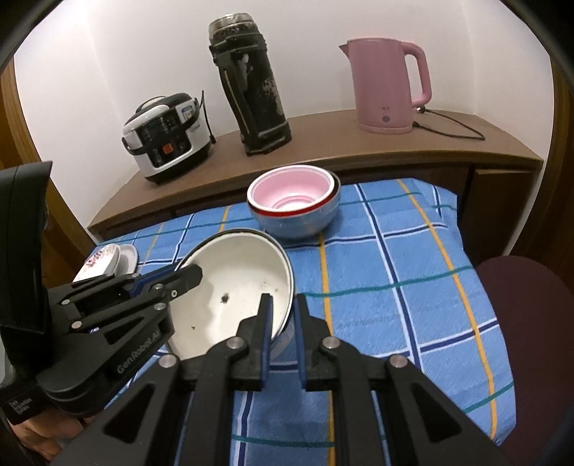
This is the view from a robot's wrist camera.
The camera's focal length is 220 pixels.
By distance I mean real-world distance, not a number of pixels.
As the crow flies, pixel <212, 292> to pixel <200, 249> is 37mm.
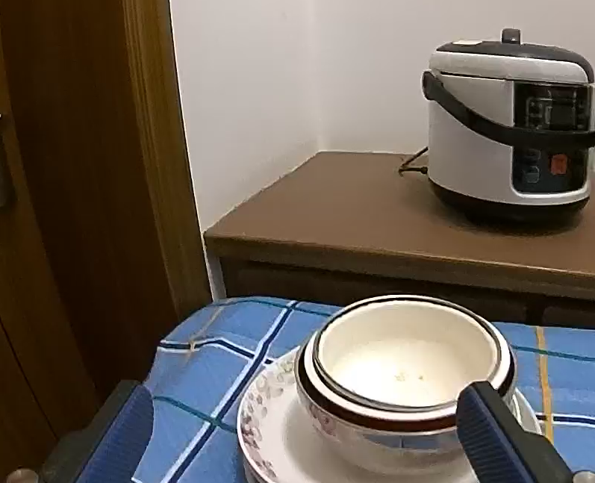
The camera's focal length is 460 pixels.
As the crow flies, pixel <578, 287> to pixel <256, 426> is 327mm.
